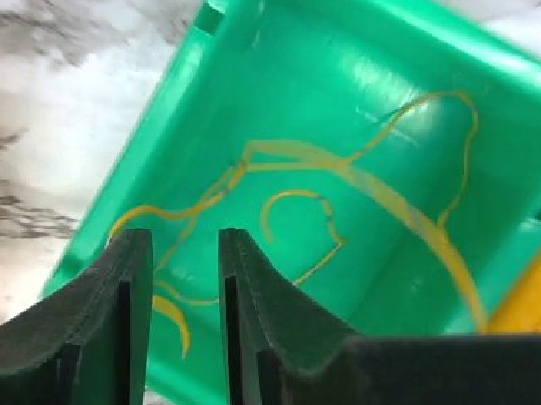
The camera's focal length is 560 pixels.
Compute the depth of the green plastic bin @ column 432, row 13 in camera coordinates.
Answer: 15.7 centimeters
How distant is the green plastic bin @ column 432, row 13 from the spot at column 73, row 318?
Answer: 12.6 centimeters
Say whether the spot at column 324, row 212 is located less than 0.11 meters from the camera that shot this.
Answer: no
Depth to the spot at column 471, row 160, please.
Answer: 22.4 centimeters
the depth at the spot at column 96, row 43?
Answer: 24.0 centimeters
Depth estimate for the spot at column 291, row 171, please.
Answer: 24.5 centimeters
